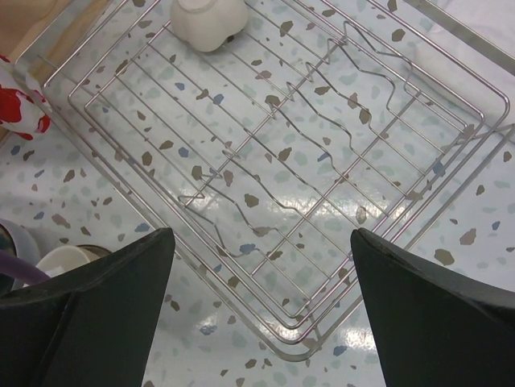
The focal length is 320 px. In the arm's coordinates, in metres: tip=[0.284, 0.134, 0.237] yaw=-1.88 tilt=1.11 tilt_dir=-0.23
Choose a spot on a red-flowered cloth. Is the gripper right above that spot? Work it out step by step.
Red-flowered cloth: pixel (22, 117)
Spot straight below the gripper: (293, 256)
Offset right in the picture ≈ -0.254 m
Offset up in the picture ≈ 0.129 m
Picture right, in the arm's axes = (cos(yaw), sin(yaw)) = (cos(-1.88), sin(-1.88)) = (-0.304, -0.953)
Picture up, in the arm's axes = (-sin(yaw), cos(yaw)) = (0.953, -0.304)
Move = offset right × picture right + offset up × picture up = -0.254 × (-0.304, -0.953) + 0.129 × (0.953, -0.304) = (0.200, 0.203) m
New position = tip + move = (0.284, 0.134) + (0.200, 0.203) = (0.484, 0.337) m
Distance to move = √(0.200² + 0.203²) = 0.285 m
Lined up (within 0.02 m)? 0.285 ≥ 0.02, so no
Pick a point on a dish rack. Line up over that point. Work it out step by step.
Dish rack: pixel (301, 135)
Spot straight below the gripper: (293, 256)
Offset right in the picture ≈ 0.013 m
Offset up in the picture ≈ 0.144 m
Picture right, in the arm's axes = (cos(yaw), sin(yaw)) = (cos(-1.88), sin(-1.88)) = (-0.304, -0.953)
Picture up, in the arm's axes = (-sin(yaw), cos(yaw)) = (0.953, -0.304)
Move = offset right × picture right + offset up × picture up = 0.013 × (-0.304, -0.953) + 0.144 × (0.953, -0.304) = (0.133, -0.056) m
New position = tip + move = (0.284, 0.134) + (0.133, -0.056) = (0.417, 0.078) m
Distance to move = √(0.133² + (-0.056)²) = 0.144 m
Lined up already (within 0.02 m)? 0.144 ≥ 0.02, so no
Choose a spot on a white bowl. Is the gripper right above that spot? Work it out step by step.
White bowl: pixel (203, 23)
Spot straight below the gripper: (293, 256)
Offset right in the picture ≈ -0.094 m
Offset up in the picture ≈ 0.262 m
Picture right, in the arm's axes = (cos(yaw), sin(yaw)) = (cos(-1.88), sin(-1.88)) = (-0.304, -0.953)
Picture up, in the arm's axes = (-sin(yaw), cos(yaw)) = (0.953, -0.304)
Move = offset right × picture right + offset up × picture up = -0.094 × (-0.304, -0.953) + 0.262 × (0.953, -0.304) = (0.278, 0.010) m
New position = tip + move = (0.284, 0.134) + (0.278, 0.010) = (0.562, 0.144) m
Distance to move = √(0.278² + 0.010²) = 0.278 m
Lined up (within 0.02 m)? 0.278 ≥ 0.02, so no
